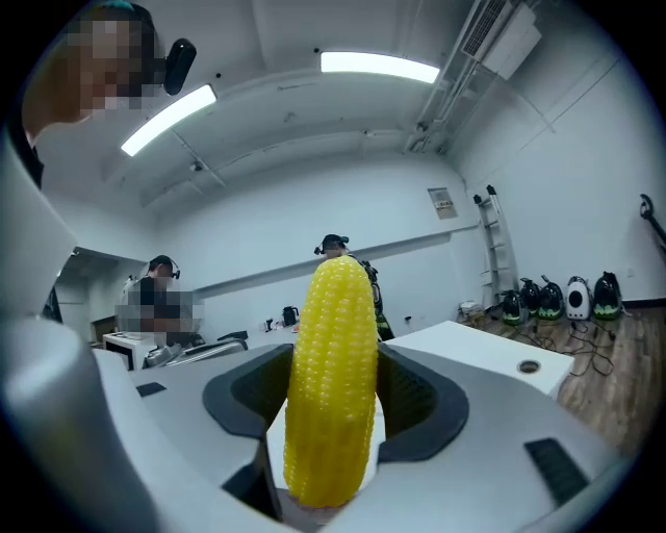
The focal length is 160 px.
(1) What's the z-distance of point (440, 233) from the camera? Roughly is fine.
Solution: 2.1 m
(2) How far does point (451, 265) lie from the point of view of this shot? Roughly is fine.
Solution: 2.1 m
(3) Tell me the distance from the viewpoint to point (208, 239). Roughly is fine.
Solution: 2.0 m
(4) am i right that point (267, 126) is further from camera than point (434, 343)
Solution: yes
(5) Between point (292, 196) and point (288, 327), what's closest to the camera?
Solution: point (288, 327)
